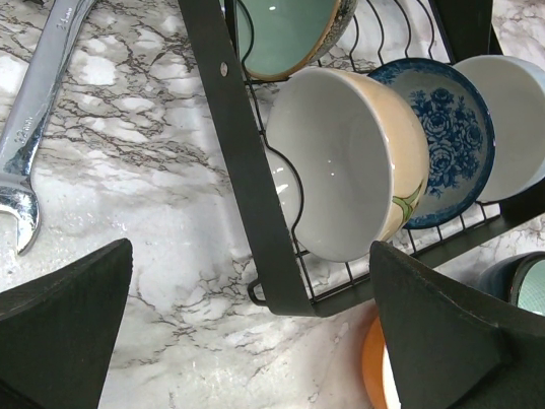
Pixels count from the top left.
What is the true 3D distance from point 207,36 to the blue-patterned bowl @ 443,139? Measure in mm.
Roughly 185 millimetres
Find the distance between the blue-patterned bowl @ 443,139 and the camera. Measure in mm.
Roughly 298 millimetres
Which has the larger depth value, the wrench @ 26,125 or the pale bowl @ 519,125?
The pale bowl
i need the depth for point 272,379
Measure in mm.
Roughly 274 millimetres
